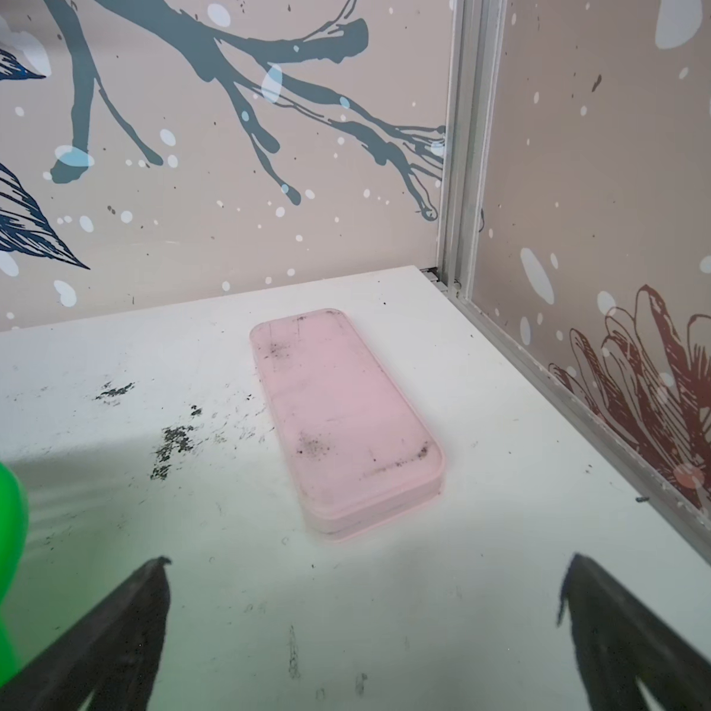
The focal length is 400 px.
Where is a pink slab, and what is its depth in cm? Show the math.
Pixel: (343, 424)
Endpoints: (278, 438), (403, 395)
Span in the image = √((403 − 278)² + (438 − 395)²) = 132 px
Real span ≈ 8.8 cm
Distance = focal length × real span / span in the image = 400 × 8.8 / 132 = 26.7 cm
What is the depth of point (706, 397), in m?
0.263
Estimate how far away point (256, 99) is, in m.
0.402
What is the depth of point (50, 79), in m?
0.350
